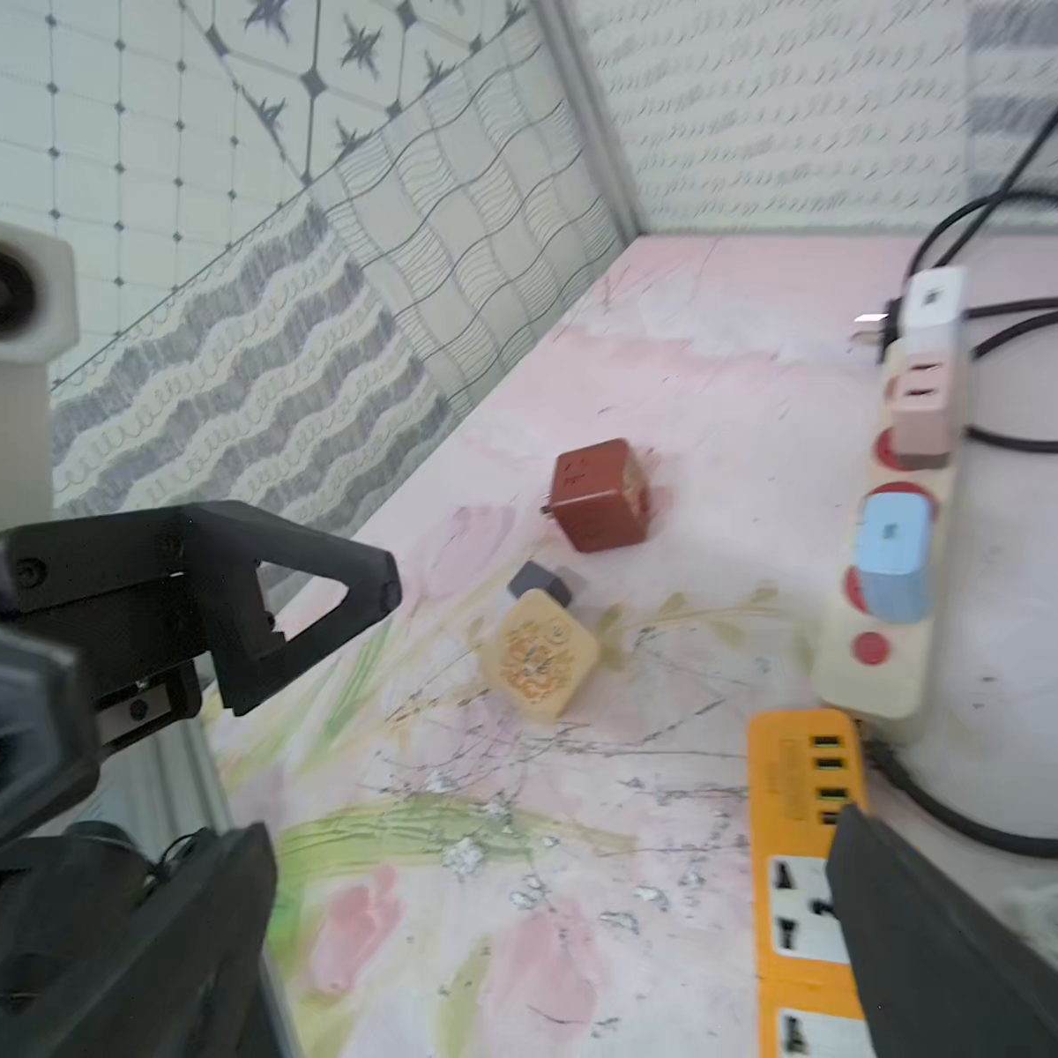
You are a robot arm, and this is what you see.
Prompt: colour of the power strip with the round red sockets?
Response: Cream or off-white

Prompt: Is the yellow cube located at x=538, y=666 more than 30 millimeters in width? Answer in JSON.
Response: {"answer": true}

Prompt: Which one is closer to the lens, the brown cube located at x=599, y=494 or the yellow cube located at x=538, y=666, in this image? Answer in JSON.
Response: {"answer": "yellow cube"}

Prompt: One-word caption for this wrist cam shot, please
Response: Tabletop

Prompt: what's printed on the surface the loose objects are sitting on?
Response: It has a worn floral print with pink flowers and green leaves.

